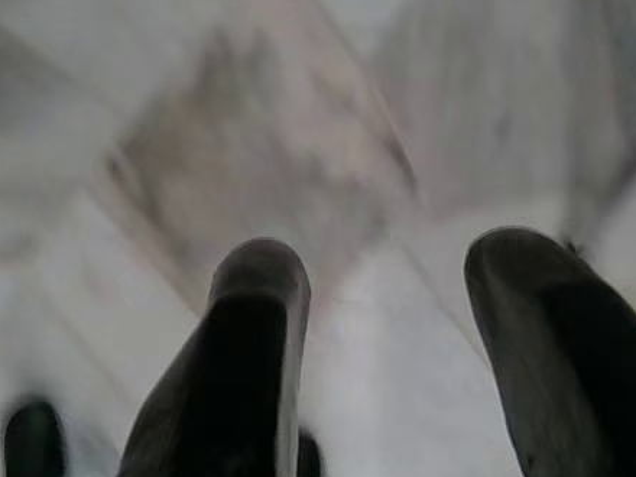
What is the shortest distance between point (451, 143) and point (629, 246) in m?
0.23

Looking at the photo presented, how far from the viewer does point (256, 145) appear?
68.1 centimetres

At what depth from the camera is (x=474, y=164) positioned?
2.207ft

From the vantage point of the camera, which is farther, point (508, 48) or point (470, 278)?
point (508, 48)

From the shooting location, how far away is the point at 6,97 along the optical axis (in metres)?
0.75

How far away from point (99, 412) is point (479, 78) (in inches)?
22.75

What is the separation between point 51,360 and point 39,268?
0.354 ft

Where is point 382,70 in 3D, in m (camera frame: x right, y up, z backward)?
(0.075, 0.196, -0.687)

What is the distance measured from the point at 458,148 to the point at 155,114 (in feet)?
1.18

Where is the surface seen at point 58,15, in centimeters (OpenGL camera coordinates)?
(-34.6, 29.8, -76.6)

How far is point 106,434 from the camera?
649 millimetres

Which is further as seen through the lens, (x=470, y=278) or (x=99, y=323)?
(x=99, y=323)

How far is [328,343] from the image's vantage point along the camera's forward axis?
65.5cm

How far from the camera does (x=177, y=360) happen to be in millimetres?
74

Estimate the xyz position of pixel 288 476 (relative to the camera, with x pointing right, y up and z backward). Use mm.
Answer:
(-4, -29, -71)

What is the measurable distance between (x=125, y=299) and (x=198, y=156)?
185 millimetres

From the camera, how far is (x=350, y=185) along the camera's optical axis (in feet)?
2.21

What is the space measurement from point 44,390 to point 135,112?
0.34 meters

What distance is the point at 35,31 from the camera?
77.1cm

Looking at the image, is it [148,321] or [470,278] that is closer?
[470,278]

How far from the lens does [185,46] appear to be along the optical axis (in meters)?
0.70
